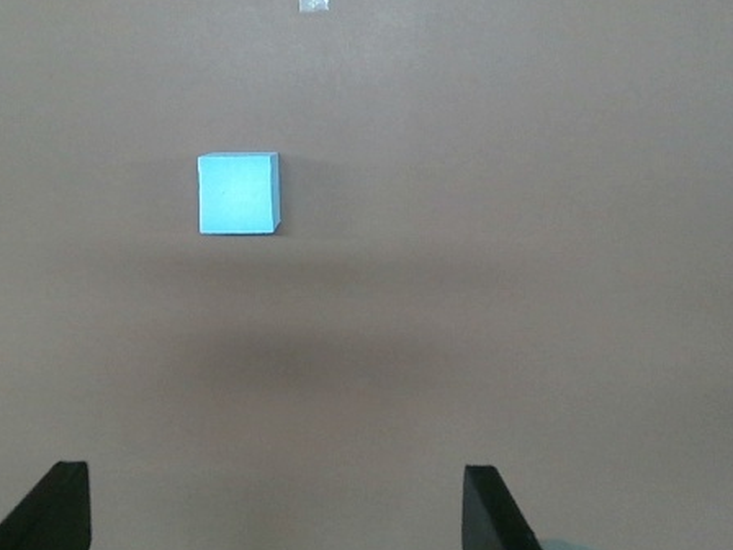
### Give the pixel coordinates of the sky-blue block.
(238, 193)

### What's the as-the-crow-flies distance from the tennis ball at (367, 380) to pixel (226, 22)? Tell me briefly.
I'd need a view that shows the tennis ball, and this one doesn't.

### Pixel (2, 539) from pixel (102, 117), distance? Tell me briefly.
The distance is about 48.6cm.

